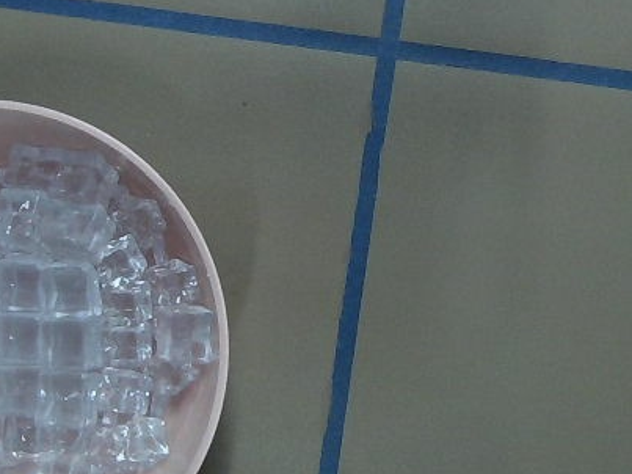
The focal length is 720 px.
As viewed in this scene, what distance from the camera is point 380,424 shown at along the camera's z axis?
0.386 m

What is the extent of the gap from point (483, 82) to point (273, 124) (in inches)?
4.46

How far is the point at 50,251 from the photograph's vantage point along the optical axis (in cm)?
32.5

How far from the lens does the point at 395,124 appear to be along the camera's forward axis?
385mm

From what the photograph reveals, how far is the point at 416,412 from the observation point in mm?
386

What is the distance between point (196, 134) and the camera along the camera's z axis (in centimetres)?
38.5

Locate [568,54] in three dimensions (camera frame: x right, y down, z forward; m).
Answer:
(0.133, -0.096, 0.385)

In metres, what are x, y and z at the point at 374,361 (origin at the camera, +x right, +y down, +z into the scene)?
(0.031, 0.066, 0.386)

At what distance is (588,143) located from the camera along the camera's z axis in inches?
15.18

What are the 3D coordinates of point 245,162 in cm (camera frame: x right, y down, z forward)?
(-3.8, -4.0, 38.5)

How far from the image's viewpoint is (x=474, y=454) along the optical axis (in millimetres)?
386

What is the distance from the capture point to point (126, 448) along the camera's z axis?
0.335 m

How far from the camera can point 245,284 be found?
1.264 feet

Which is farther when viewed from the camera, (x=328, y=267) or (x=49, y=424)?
(x=328, y=267)

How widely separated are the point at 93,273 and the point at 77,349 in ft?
0.115

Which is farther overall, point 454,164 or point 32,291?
point 454,164

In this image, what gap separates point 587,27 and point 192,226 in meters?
0.240

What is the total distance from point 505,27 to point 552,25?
25mm

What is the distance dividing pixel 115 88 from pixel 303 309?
6.10 inches

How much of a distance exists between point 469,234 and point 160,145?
171 mm
